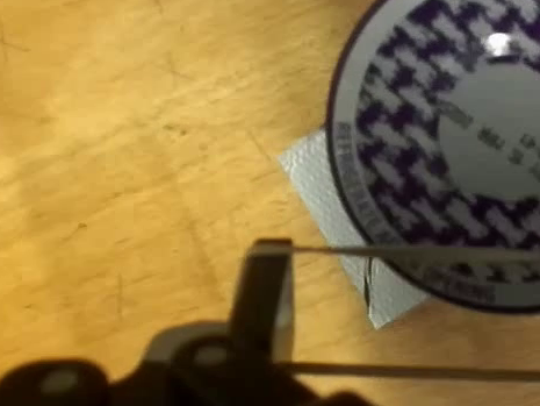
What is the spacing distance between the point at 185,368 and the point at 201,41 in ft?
0.67

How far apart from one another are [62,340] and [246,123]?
11.3 cm

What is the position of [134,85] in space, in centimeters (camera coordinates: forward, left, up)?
(31.3, 4.9, 4.3)

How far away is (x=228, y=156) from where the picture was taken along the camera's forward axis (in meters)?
0.31

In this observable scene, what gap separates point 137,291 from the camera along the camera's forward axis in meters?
0.33

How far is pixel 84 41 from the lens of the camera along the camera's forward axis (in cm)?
31.6

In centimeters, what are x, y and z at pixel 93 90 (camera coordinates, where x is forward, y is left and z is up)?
(31.8, 6.4, 4.2)

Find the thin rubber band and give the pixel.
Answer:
(520, 255)

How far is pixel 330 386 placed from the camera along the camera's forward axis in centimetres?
30.9

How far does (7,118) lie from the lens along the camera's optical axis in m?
0.33

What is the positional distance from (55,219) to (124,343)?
0.05 metres

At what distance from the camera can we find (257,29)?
11.61 inches

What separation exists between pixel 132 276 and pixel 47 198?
4.4 cm

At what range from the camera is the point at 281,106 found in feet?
0.97

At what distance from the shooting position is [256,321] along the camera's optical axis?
5.09 inches
